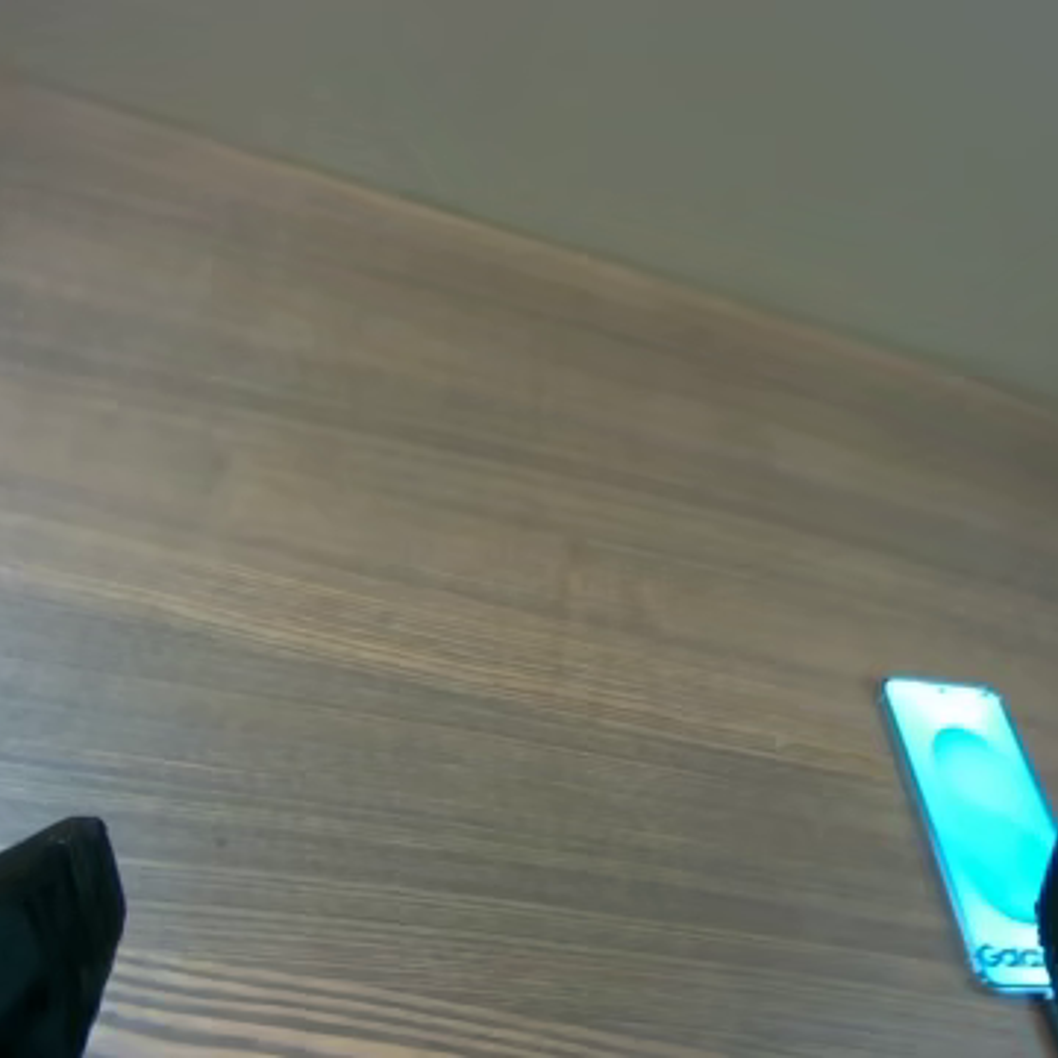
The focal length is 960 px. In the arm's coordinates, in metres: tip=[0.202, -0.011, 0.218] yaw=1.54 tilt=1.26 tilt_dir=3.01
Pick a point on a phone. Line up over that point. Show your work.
Phone: pixel (977, 783)
Spot straight below the gripper: below the picture
Gap right in the picture ≈ 0.264 m
Gap up in the picture ≈ 0.185 m
Picture right, in the arm's axes = (cos(yaw), sin(yaw)) = (cos(1.54), sin(1.54)) = (0.031, 1.000)
Picture up, in the arm's axes = (-sin(yaw), cos(yaw)) = (-1.000, 0.031)
Move = gap right × picture right + gap up × picture up = 0.264 × (0.031, 1.000) + 0.185 × (-1.000, 0.031) = (-0.177, 0.270) m
Target = tip + move = (0.202, -0.011) + (-0.177, 0.270) = (0.025, 0.259) m
Length of the move = √((-0.177)² + 0.270²) = 0.323 m
Lined up before the move (within 0.02 m)? 0.323 ≥ 0.02, so no
